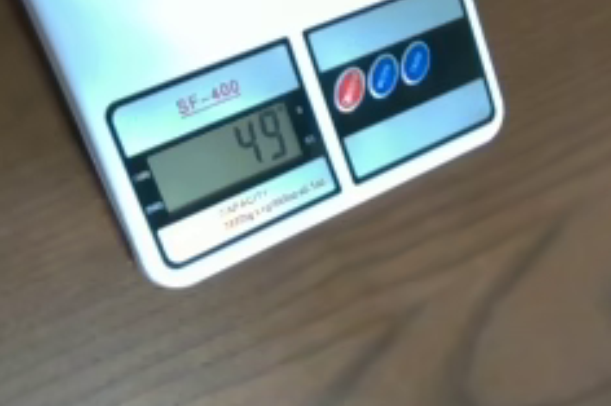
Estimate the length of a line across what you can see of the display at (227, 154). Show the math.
Actual span ≈ 5.0 cm
Edges: (158, 184), (294, 126)
Span in the image = √((294 - 158)² + (184 - 126)²) = 148 px
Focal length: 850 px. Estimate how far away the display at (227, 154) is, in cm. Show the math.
Distance = focal length × actual span / span in the image = 850 × 5.0 / 148 = 28.7 cm
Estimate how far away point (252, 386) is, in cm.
29.1
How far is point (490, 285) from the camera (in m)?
0.33
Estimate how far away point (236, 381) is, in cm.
28.9
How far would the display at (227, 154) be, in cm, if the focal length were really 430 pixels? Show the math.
Distance = focal length × actual span / span in the image = 430 × 5.0 / 148 = 14.5 cm
